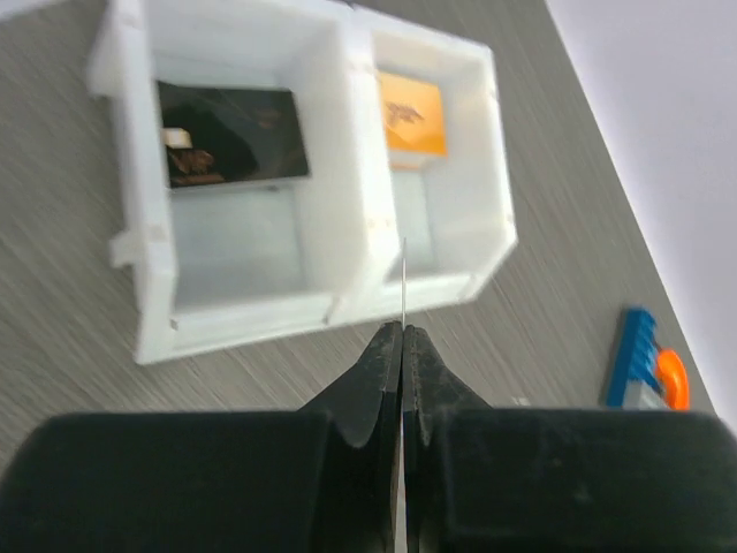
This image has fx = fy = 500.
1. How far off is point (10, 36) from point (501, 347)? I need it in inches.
Approx. 15.5 in.
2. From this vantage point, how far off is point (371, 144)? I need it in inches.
Approx. 10.9 in.
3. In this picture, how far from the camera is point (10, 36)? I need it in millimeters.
Approx. 252 mm.
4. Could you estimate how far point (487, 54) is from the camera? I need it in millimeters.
Approx. 342 mm.
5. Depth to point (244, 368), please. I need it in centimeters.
Approx. 30.6 cm.
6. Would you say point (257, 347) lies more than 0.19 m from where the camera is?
Yes.
